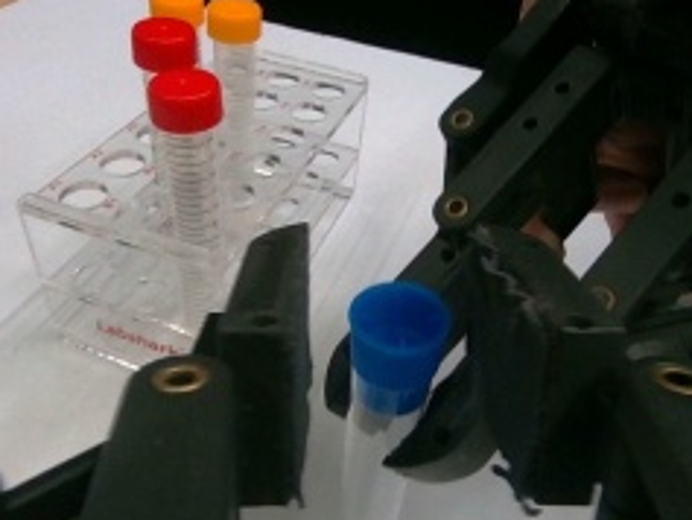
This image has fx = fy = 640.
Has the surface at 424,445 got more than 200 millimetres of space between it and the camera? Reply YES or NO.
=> NO
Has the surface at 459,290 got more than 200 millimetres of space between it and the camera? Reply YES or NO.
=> NO
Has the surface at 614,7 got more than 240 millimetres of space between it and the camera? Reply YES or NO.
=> NO
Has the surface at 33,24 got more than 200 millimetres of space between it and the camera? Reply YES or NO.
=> YES
